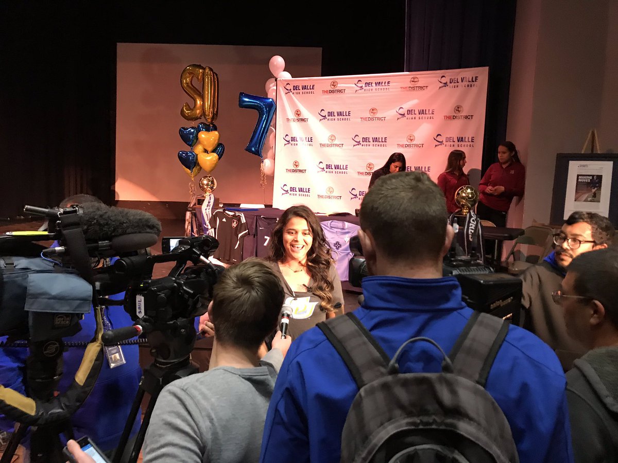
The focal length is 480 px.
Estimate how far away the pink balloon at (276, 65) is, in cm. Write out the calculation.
Edges: (276, 55), (276, 77)
Real span ≈ 28.0 cm
Apparent span = 77 - 55 = 22 px
Distance from the camera = focal length * real span / apparent span = 480 * 28.0 / 22 = 610.9 cm
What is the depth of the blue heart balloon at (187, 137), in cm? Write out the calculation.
Edges: (191, 126), (191, 147)
Real span ≈ 24.6 cm
Apparent span = 147 - 126 = 21 px
Distance from the camera = focal length * real span / apparent span = 480 * 24.6 / 21 = 562.3 cm
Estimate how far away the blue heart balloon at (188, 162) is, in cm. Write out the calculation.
Edges: (189, 150), (189, 170)
Real span ≈ 24.0 cm
Apparent span = 170 - 150 = 20 px
Distance from the camera = focal length * real span / apparent span = 480 * 24.0 / 20 = 576.0 cm
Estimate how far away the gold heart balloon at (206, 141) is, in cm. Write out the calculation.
Edges: (197, 142), (218, 141)
Real span ≈ 24.9 cm
Apparent span = sqrt((218 - 197)^2 + (142 - 141)^2) = 21 px
Distance from the camera = focal length * real span / apparent span = 480 * 24.9 / 21 = 569.1 cm
